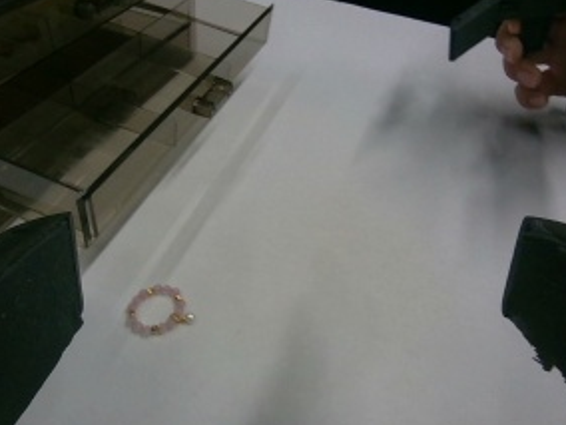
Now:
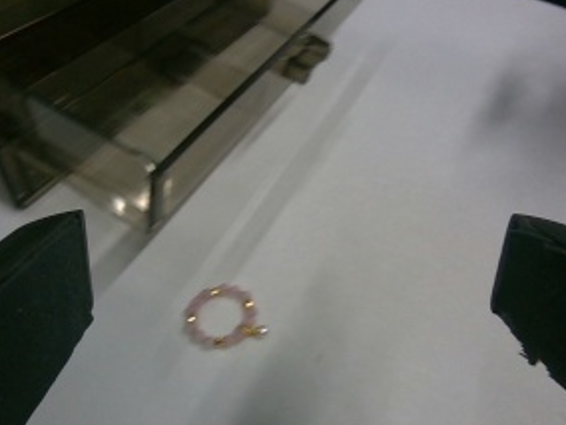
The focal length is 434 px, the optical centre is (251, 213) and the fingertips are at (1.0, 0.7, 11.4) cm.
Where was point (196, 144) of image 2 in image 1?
[115, 173]
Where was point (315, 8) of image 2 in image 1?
[219, 53]
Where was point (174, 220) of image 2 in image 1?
[116, 238]
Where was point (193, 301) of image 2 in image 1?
[134, 300]
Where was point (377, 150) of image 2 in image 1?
[287, 164]
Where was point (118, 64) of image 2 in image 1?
[57, 118]
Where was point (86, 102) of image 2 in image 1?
[33, 151]
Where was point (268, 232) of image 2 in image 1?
[194, 240]
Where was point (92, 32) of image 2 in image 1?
[32, 95]
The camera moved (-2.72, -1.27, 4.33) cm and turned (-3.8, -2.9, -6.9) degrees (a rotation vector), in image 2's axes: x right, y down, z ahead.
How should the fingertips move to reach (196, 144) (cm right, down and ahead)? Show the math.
Same point in image 1: (115, 173)
Lens distortion: small
Without the rotation = (115, 173) rotated by (3.8, 2.9, 6.9) degrees = (145, 130)
Shift in x = 145 - 196 = -51 px
Pixels from centre = 145 - 251 = -106 px
Depth = (focal length * move right - pixels from centre * move ahead) / shift = (434 * (-2.72) - (-106) * 4.33) / (-51) = (-1180.48 - (-458.98)) / (-51) = -721.5 / (-51) = 14.1 cm
Right of the camera = (x - centre x) * depth / focal length = (196 - 251) * 14.1 / 434 = -1.8 cm
Down from the camera = (y - centre y) * depth / focal length = (144 - 213) * 14.1 / 434 = -2.2 cm
Offset = (right, down, depth) - fingertips = (-1.8, -2.2, 14.1) - (1.0, 0.7, 11.4) = (-2.8, -2.9, 2.7) cm
Between the fingers? no
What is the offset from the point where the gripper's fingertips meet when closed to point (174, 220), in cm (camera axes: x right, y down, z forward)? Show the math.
Same point in image 1: (116, 238)
Lens distortion: small
Without the rotation = (116, 238) rotated by (3.8, 2.9, 6.9) degrees = (139, 194)
Shift in x = 139 - 174 = -35 px
Pixels from centre = 139 - 251 = -112 px
Depth = (focal length * move right - pixels from centre * move ahead) / shift = (434 * (-2.72) - (-112) * 4.33) / (-35) = (-1180.48 - (-484.96)) / (-35) = -695.52 / (-35) = 19.9 cm
Right of the camera = (x - centre x) * depth / focal length = (174 - 251) * 19.9 / 434 = -3.5 cm
Down from the camera = (y - centre y) * depth / focal length = (220 - 213) * 19.9 / 434 = 0.3 cm
Offset = (right, down, depth) - fingertips = (-3.5, 0.3, 19.9) - (1.0, 0.7, 11.4) = (-4.5, -0.4, 8.5) cm
Between the fingers? no
